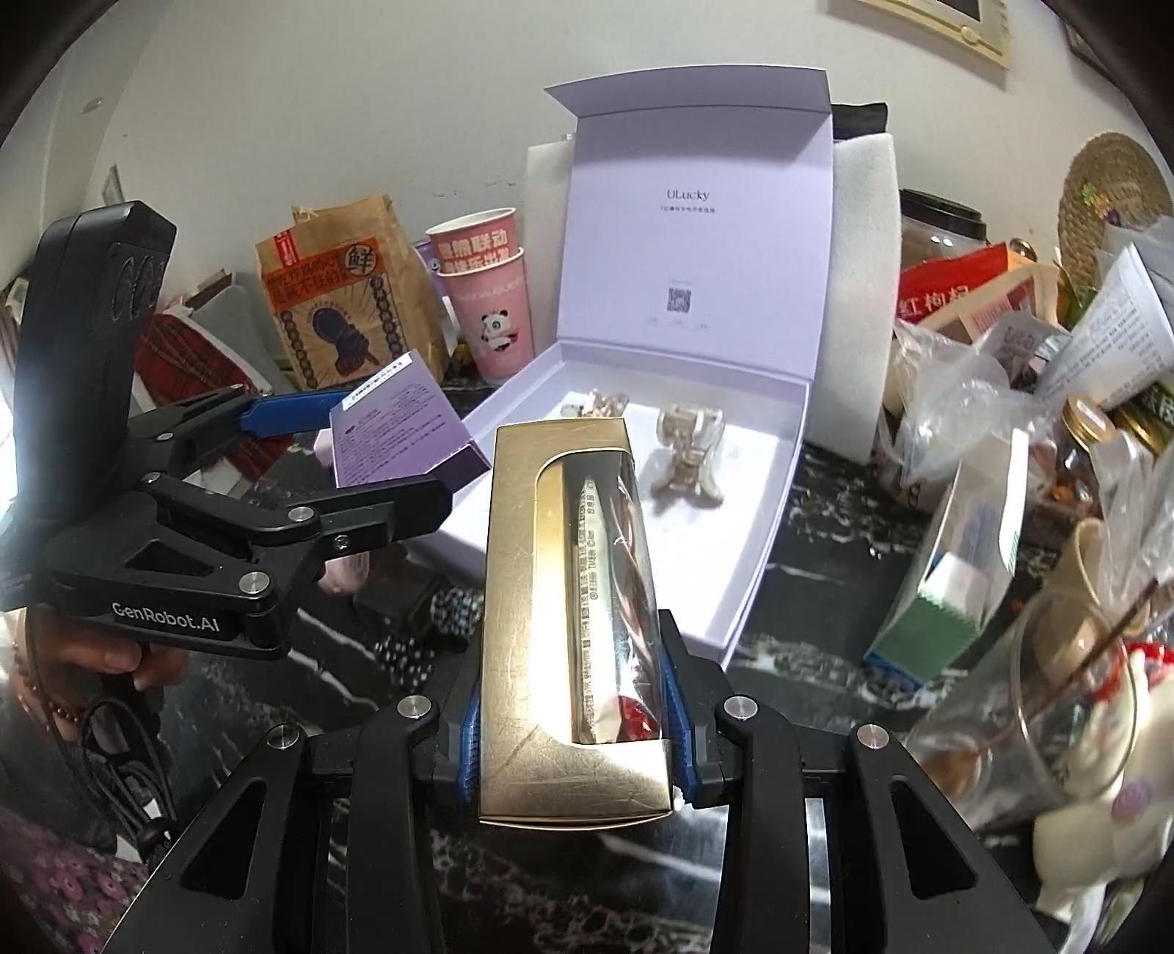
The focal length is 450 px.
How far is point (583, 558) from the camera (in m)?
0.099
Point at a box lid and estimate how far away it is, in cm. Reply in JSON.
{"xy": [698, 203], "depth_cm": 28.7}
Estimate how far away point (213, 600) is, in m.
0.068
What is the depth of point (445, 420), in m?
0.145
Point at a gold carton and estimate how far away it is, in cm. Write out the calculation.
Pixel: (572, 637)
Edges: (484, 623), (656, 623)
Span in pixels = 656 - 484 = 172 px
Actual span: about 3.6 cm
Distance from the camera = focal length * actual span / span in pixels = 450 * 3.6 / 172 = 9.4 cm
